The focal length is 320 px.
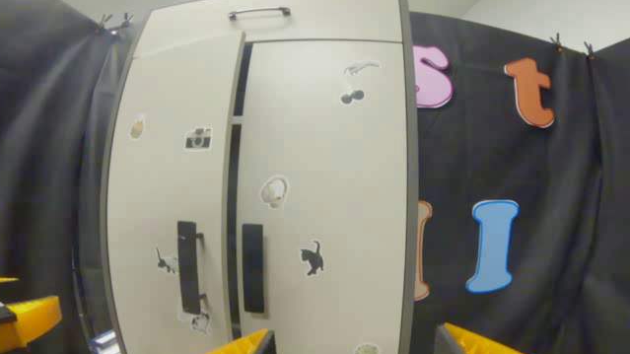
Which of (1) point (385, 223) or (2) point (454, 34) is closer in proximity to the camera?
(1) point (385, 223)

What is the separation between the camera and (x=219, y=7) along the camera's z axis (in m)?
0.526

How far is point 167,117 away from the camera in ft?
1.538

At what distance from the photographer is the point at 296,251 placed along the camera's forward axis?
44.5cm

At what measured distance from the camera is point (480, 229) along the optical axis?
0.790m

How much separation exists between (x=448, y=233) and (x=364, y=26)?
626 mm

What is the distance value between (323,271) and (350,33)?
44.9 cm

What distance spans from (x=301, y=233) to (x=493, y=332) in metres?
0.784

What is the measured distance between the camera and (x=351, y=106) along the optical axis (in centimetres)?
47.4

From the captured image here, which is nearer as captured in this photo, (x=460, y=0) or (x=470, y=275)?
(x=470, y=275)

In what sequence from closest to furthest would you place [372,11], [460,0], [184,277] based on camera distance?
[184,277], [372,11], [460,0]

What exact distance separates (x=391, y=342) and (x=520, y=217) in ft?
2.093

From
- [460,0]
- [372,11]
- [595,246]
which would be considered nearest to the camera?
[372,11]

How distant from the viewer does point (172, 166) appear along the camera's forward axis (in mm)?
454

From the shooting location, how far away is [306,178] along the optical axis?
46.0 centimetres

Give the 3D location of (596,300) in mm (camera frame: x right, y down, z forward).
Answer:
(935, 450, 660)

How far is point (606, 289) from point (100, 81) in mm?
1890

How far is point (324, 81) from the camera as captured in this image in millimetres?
483

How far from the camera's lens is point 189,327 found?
1.367ft

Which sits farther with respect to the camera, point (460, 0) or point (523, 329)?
point (460, 0)

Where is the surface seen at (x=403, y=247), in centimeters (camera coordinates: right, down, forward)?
(13.0, 11.8, 44.1)

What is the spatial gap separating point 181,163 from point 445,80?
0.760 metres

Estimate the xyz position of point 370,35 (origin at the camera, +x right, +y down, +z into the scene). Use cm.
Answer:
(8.9, -28.1, 49.7)
